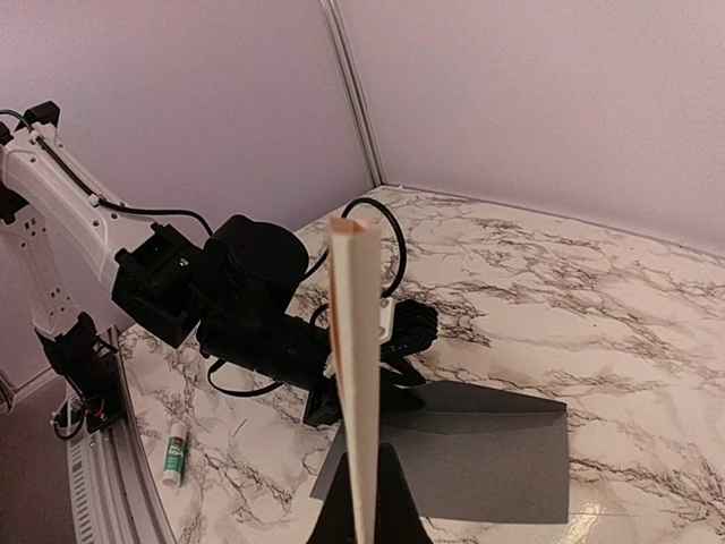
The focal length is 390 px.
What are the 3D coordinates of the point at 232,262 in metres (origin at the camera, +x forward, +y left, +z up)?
(0.248, 0.079, 0.005)

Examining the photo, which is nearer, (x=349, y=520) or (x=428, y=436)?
(x=349, y=520)

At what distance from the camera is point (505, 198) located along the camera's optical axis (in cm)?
72.6

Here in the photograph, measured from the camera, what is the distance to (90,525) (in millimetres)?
305

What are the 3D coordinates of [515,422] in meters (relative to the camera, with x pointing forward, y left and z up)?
(0.317, -0.149, -0.139)

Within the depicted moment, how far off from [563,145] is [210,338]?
602 mm

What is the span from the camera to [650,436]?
24.8cm

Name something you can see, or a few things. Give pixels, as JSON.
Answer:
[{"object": "letter", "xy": [357, 340]}]

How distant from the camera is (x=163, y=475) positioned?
33.7 cm

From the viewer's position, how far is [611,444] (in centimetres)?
26.0

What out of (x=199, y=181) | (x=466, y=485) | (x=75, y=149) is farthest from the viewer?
(x=199, y=181)

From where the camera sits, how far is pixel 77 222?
0.271 metres

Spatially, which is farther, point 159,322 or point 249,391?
point 249,391

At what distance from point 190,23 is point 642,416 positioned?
0.948 m

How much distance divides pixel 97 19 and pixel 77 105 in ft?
0.578

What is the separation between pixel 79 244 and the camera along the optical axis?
0.923 ft

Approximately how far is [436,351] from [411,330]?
0.589 feet

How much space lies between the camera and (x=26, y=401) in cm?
54.3
